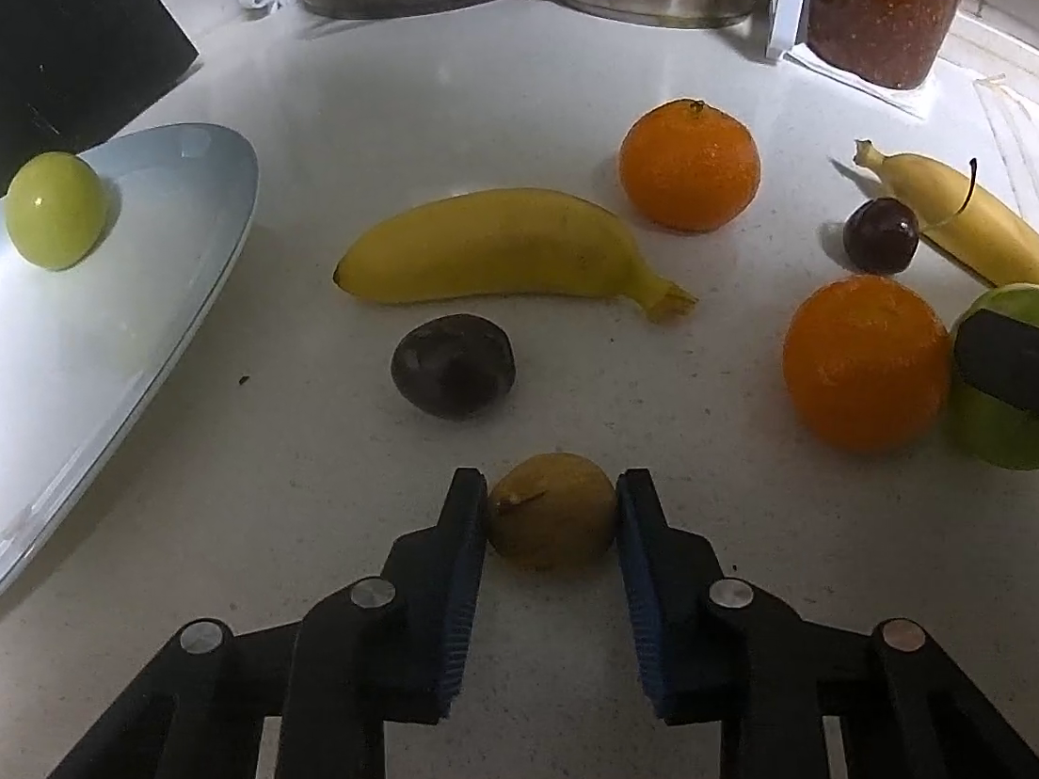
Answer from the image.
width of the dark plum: 3 cm
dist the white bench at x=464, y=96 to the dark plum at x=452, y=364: 18 cm
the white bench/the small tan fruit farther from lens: the white bench
